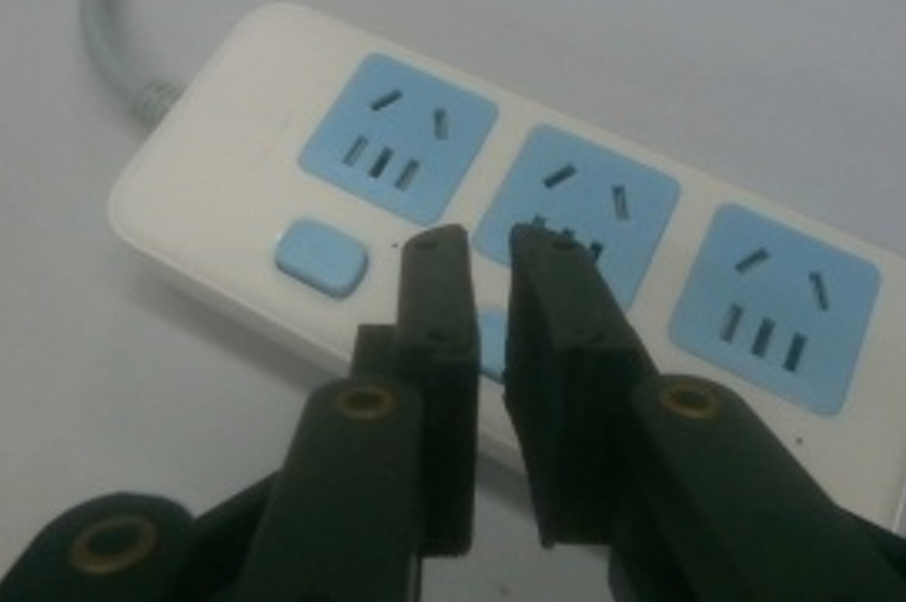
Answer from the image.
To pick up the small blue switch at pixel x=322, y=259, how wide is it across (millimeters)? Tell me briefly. Best guess: 13 mm.
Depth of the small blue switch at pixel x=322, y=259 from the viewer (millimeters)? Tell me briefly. I'd estimate 146 mm.
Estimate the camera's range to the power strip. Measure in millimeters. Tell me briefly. It's roughly 157 mm from the lens.
